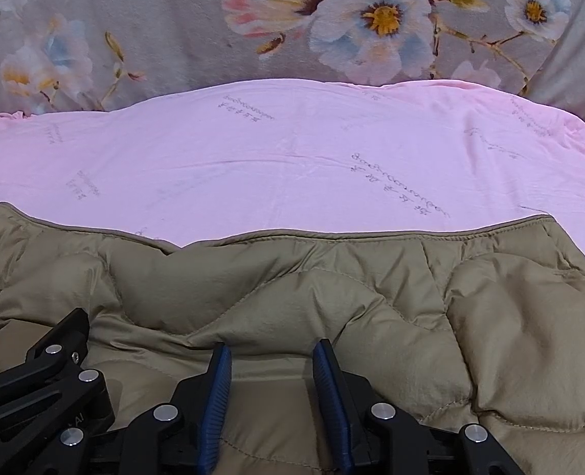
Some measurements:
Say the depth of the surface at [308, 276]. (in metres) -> I'd estimate 0.123 metres.
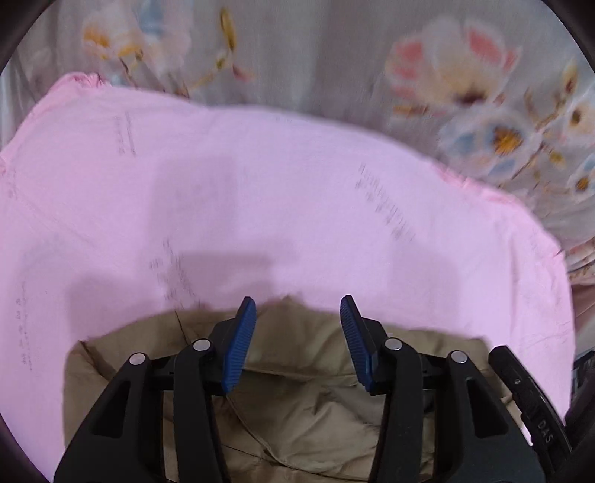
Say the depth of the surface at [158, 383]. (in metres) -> I'd estimate 0.062 metres.
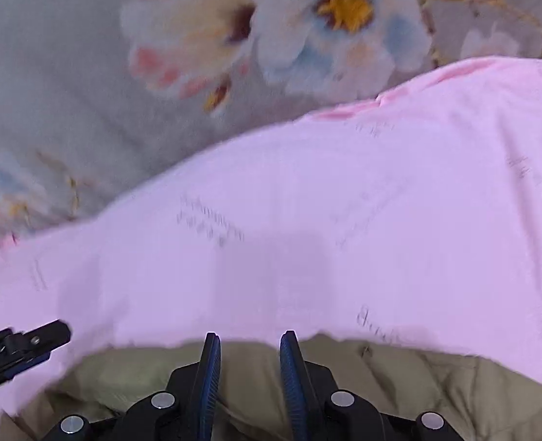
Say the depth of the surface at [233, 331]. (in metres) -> I'd estimate 0.212 metres.
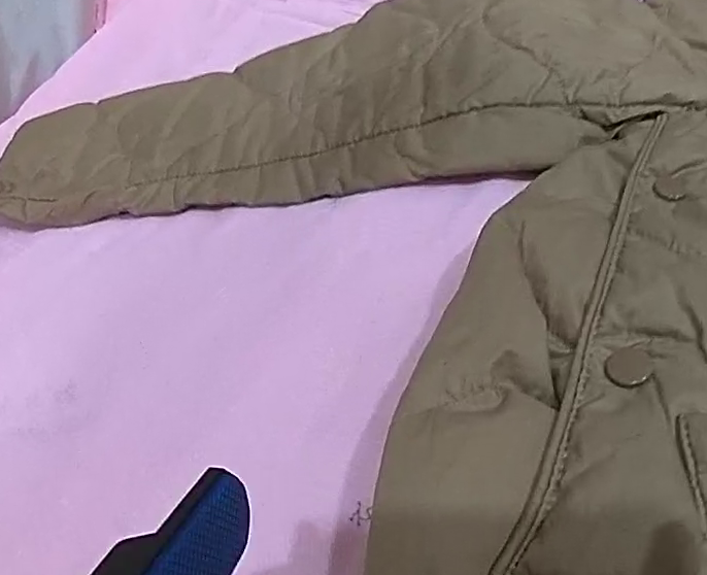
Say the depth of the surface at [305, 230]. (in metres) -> I'd estimate 0.257 metres.
